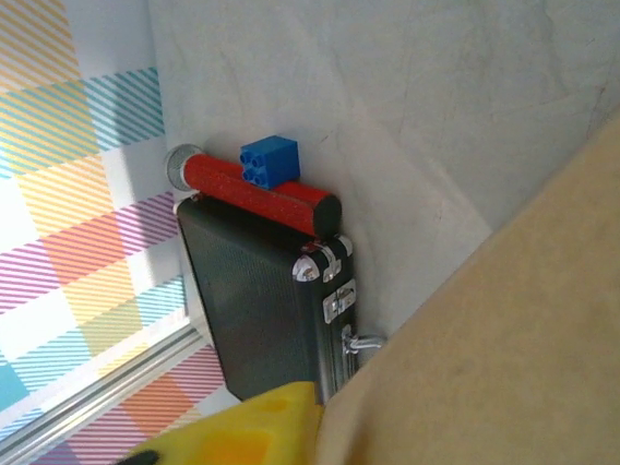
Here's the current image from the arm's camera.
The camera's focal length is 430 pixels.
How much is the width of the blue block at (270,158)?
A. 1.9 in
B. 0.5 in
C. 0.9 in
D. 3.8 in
A. 1.9 in
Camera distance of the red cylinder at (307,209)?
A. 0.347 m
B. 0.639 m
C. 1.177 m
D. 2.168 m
A. 0.347 m
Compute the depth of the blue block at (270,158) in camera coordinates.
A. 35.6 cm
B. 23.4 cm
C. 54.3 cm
A. 35.6 cm
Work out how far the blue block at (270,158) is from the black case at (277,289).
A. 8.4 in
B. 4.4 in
B. 4.4 in
